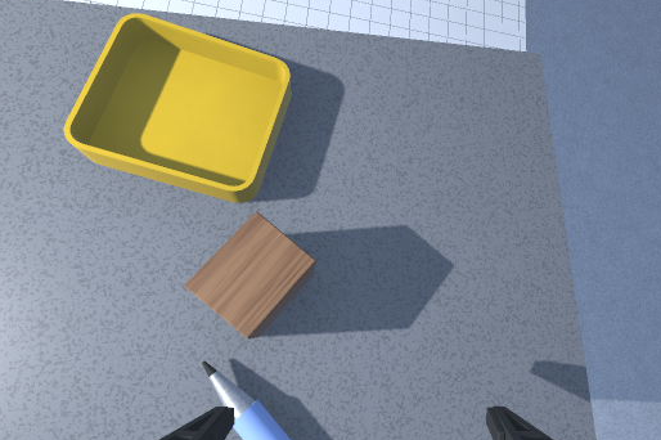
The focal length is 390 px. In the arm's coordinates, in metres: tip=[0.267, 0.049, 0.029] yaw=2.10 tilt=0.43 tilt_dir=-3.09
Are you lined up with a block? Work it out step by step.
Block: pixel (252, 277)
Going straight down, the gripper lands at: (335, 378)
Gap right in the picture ≈ -0.047 m
Gap up in the picture ≈ 0.056 m
Picture right, in the arm's axes = (cos(yaw), sin(yaw)) = (cos(2.10), sin(2.10)) = (-0.505, 0.863)
Picture up, in the arm's axes = (-sin(yaw), cos(yaw)) = (-0.863, -0.505)
Move = gap right * picture right + gap up * picture up = -0.047 * (-0.505, 0.863) + 0.056 * (-0.863, -0.505) = (-0.025, -0.069) m
Target = tip + move = (0.267, 0.049) + (-0.025, -0.069) = (0.242, -0.020) m
Distance to move = sqrt((-0.025)^2 + (-0.069)^2) = 0.073 m
Lined up (within 0.02 m)? 0.073 >= 0.02, so no
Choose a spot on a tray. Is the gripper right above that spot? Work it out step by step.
Tray: pixel (181, 108)
Going straight down, the gripper lands at: (335, 378)
Gap right in the picture ≈ -0.108 m
Gap up in the picture ≈ 0.177 m
Picture right, in the arm's axes = (cos(yaw), sin(yaw)) = (cos(2.10), sin(2.10)) = (-0.505, 0.863)
Picture up, in the arm's axes = (-sin(yaw), cos(yaw)) = (-0.863, -0.505)
Move = gap right * picture right + gap up * picture up = -0.108 * (-0.505, 0.863) + 0.177 * (-0.863, -0.505) = (-0.098, -0.183) m
Target = tip + move = (0.267, 0.049) + (-0.098, -0.183) = (0.169, -0.134) m
Distance to move = sqrt((-0.098)^2 + (-0.183)^2) = 0.208 m
Lined up (within 0.02 m)? 0.208 >= 0.02, so no
